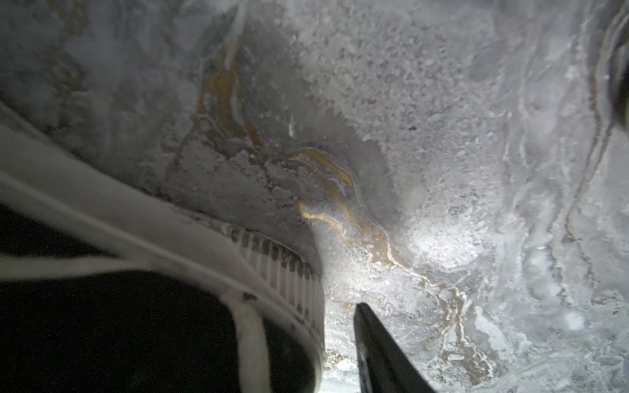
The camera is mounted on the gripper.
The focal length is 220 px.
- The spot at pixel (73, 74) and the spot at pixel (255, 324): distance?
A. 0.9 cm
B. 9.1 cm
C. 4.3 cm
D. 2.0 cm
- B.
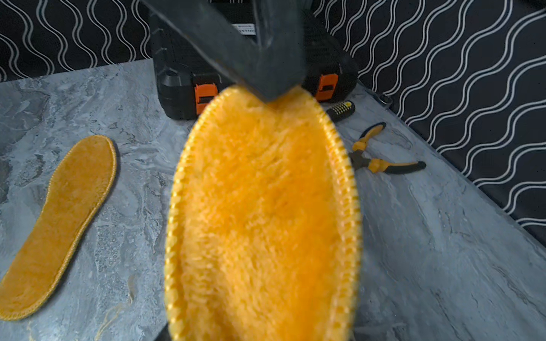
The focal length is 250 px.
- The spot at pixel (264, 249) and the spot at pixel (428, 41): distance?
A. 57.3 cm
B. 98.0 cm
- A.
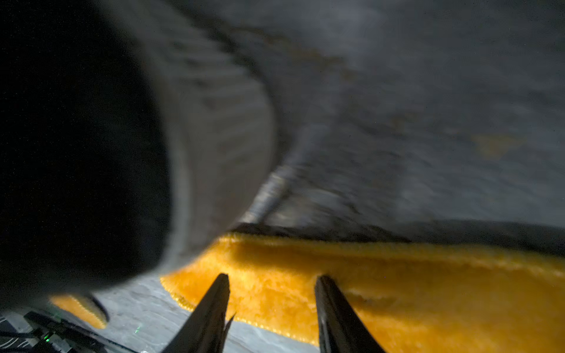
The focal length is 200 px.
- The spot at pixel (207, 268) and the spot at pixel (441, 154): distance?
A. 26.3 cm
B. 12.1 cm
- B.
